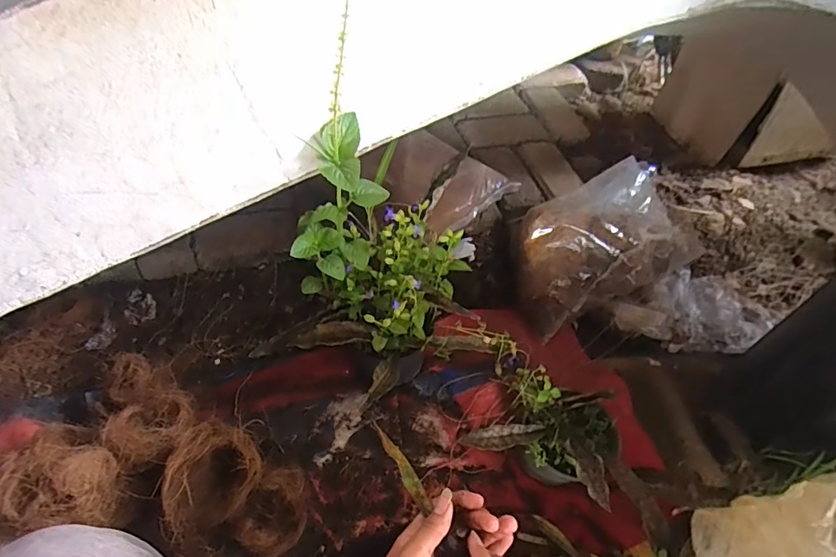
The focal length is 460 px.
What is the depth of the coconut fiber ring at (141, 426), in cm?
61.6
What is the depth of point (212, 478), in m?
0.537
